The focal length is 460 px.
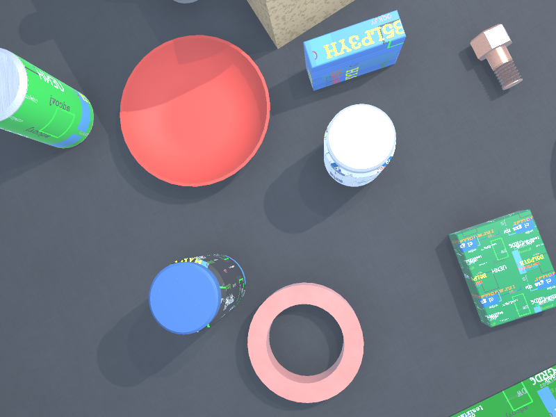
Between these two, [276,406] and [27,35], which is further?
[27,35]

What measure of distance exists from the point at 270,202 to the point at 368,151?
0.140 metres

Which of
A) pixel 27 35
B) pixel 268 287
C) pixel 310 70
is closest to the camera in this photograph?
pixel 310 70

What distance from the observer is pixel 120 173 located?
503mm

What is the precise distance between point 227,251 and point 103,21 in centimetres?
29.3

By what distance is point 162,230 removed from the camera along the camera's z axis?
49.4 centimetres

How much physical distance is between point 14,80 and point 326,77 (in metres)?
0.279

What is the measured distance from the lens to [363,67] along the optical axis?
1.508ft

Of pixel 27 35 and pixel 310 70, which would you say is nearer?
pixel 310 70

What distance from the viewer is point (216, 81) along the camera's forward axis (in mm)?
494

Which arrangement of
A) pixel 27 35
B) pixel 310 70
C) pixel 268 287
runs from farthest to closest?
1. pixel 27 35
2. pixel 268 287
3. pixel 310 70

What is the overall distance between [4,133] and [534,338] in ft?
1.972

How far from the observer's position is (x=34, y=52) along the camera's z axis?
0.522 metres

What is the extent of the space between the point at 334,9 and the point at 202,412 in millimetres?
441

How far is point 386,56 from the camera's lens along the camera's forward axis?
1.477 feet

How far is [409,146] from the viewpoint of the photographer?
473 millimetres

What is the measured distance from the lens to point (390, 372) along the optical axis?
0.462m

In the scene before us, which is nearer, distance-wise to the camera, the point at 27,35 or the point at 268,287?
the point at 268,287

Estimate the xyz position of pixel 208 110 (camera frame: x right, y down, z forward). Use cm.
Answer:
(-7.5, -10.4, 49.3)

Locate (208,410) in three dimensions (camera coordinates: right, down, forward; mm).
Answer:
(-72, 209, 478)

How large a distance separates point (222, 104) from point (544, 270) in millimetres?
354

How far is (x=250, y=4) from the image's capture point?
0.493 meters

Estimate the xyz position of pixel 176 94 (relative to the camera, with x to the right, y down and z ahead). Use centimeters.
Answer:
(-10.9, -12.3, 49.8)
